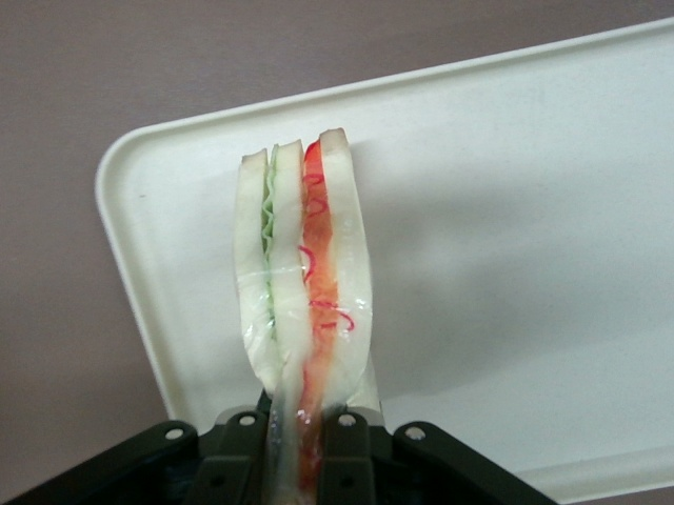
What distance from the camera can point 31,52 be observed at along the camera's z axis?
20.3cm

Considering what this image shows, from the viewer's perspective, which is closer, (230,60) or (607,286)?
(230,60)

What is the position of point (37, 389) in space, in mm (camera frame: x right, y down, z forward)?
(-183, 80, 245)

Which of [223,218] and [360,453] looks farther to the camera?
[223,218]

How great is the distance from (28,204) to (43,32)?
0.288ft

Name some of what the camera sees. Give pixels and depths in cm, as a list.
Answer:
- sandwich (303, 283): 13.7 cm

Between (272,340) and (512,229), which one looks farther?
(512,229)

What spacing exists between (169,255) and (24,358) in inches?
4.39

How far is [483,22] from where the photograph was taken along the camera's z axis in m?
0.203

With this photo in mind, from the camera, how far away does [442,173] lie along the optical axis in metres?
0.218

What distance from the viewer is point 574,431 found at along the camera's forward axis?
25.5cm

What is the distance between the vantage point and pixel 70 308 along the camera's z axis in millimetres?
234

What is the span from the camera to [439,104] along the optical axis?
21.1cm

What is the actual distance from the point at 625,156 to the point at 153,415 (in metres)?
0.310

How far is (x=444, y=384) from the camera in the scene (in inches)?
9.68

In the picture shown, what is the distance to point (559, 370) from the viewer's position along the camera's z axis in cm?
24.6

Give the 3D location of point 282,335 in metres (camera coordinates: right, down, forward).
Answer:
(-0.019, 0.025, 0.133)

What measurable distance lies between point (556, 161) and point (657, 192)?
0.060 metres
